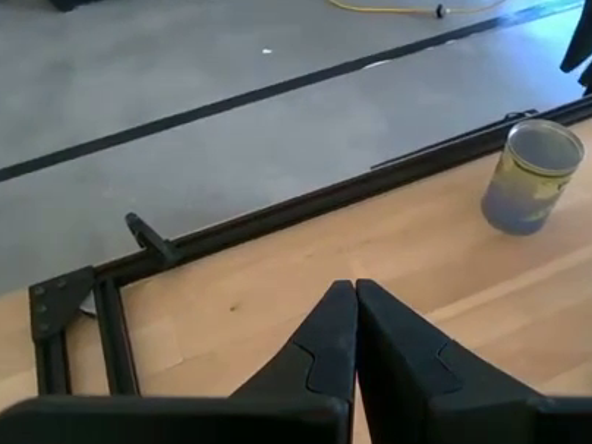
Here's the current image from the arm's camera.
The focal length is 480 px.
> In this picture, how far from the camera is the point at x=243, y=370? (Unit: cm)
41.9 centimetres
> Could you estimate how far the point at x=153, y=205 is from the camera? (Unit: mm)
1644 millimetres
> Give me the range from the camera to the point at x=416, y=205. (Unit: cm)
51.9 centimetres
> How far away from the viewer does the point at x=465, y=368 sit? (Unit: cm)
6.5 centimetres
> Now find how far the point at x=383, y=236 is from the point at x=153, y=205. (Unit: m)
1.289 metres
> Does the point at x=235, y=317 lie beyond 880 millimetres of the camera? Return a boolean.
false
